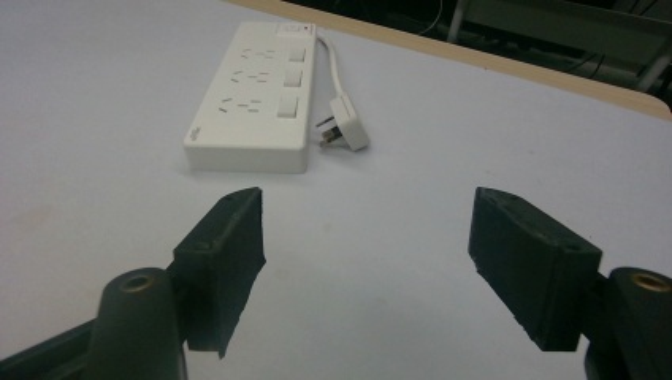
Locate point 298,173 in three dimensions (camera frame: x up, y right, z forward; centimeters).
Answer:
(1.2, -2.7, 25.6)

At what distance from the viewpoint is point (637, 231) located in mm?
231

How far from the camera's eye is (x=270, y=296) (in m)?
0.190

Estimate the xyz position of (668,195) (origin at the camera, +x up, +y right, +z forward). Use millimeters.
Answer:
(-5, 248, 255)

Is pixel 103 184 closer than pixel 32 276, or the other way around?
pixel 32 276

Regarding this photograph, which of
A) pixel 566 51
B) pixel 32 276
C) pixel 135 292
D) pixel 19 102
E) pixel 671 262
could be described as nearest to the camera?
pixel 135 292

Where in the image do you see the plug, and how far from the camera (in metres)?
(341, 132), 0.256 metres

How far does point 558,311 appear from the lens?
0.070 m

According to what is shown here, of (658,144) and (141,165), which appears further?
(658,144)

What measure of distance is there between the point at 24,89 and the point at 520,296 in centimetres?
43.3

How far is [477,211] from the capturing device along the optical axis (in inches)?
3.80

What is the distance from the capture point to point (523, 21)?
147.7 centimetres

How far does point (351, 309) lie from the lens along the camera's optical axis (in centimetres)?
18.8

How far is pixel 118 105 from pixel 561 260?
35.5 cm

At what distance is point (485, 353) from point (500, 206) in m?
0.123

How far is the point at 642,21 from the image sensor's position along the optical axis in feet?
4.120

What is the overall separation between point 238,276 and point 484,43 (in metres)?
2.177

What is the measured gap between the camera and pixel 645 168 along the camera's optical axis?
0.275 meters
